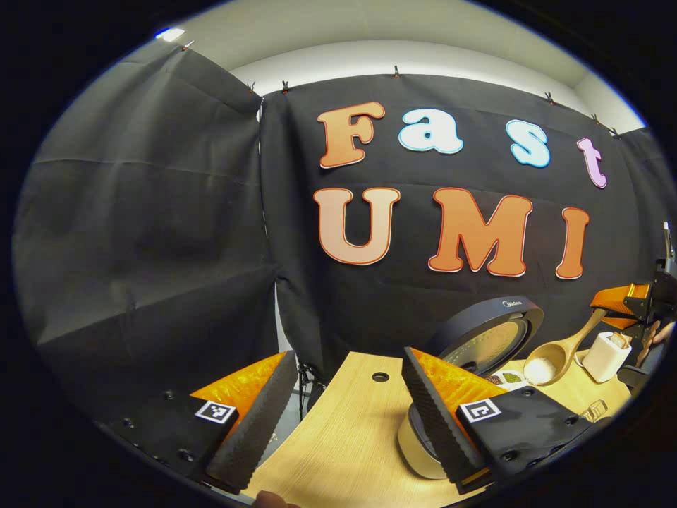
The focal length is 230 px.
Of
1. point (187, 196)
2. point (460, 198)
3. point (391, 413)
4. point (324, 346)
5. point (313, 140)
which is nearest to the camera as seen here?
point (391, 413)

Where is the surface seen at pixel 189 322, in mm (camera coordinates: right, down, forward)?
(-436, 221, 524)

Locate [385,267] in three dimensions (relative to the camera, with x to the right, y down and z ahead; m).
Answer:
(0.170, 0.057, 0.801)

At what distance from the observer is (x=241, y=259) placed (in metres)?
0.792

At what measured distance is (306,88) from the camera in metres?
0.800

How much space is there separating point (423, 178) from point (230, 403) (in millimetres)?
804

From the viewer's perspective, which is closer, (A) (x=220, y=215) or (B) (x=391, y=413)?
(B) (x=391, y=413)

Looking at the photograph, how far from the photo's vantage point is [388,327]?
2.736 feet

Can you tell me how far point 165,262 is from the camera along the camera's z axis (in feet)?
1.556

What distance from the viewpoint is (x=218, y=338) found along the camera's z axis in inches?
24.86

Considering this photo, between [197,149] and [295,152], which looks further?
[295,152]

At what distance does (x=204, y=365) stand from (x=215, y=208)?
59.1cm

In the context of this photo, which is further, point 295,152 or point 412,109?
point 295,152

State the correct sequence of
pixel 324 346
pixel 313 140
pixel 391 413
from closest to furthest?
pixel 391 413, pixel 313 140, pixel 324 346

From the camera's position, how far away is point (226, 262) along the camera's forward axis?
715mm

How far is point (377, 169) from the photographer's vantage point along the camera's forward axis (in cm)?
75.1

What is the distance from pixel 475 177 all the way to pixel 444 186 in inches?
4.95

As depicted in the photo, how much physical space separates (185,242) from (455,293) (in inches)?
35.17

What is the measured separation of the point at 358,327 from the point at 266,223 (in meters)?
0.646

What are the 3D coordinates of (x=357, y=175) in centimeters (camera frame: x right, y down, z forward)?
(6.9, -32.9, 78.2)

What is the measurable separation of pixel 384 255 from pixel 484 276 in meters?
0.375

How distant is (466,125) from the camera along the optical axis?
0.609 metres

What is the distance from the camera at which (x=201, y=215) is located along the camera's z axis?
0.607 meters
